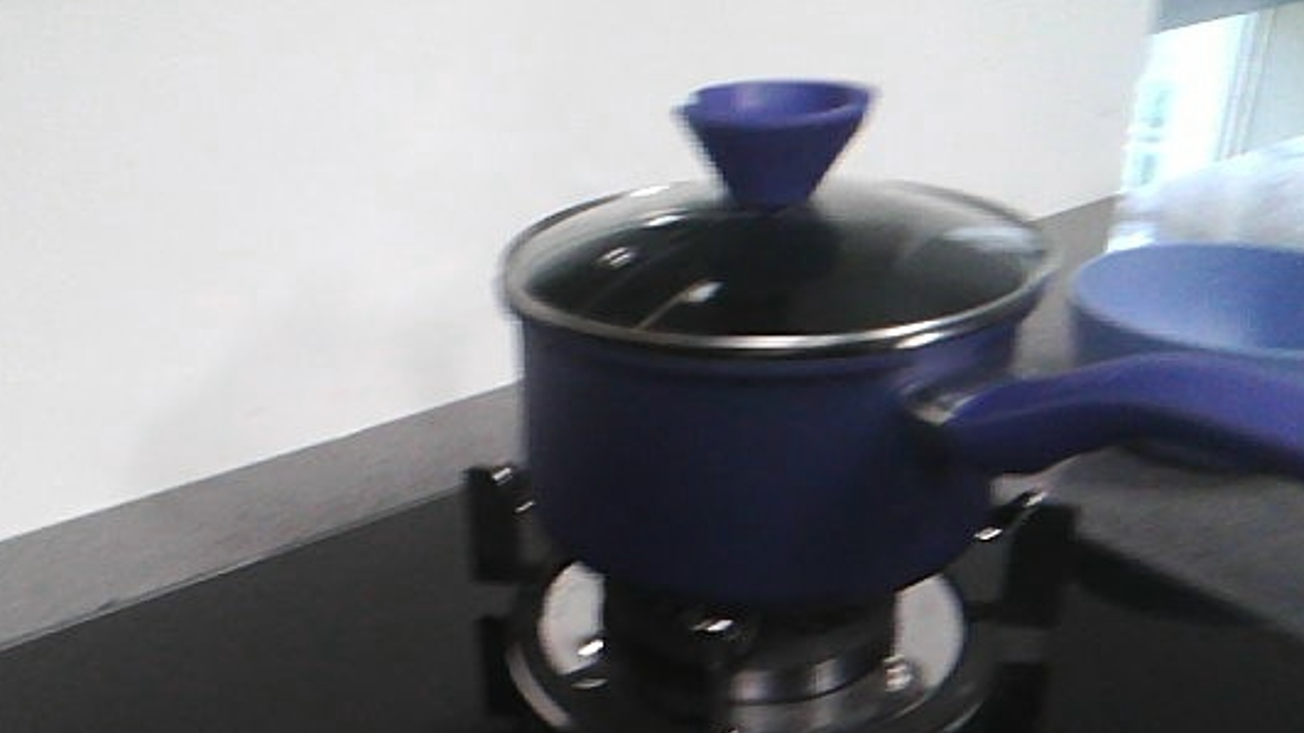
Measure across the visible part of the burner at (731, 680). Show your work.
Actual span ≈ 15.9 cm
Endpoints: (510, 673), (983, 688)
Span in pixels = √((983 - 510)² + (688 - 673)²) = 473 px
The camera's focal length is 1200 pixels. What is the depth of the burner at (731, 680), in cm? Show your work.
Distance = focal length · actual span / span in pixels = 1200 · 15.9 / 473 = 40.3 cm
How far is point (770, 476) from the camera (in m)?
0.322
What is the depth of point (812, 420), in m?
0.314
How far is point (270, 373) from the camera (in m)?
0.592
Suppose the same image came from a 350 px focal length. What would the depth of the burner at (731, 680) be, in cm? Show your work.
Distance = focal length · actual span / span in pixels = 350 · 15.9 / 473 = 11.8 cm
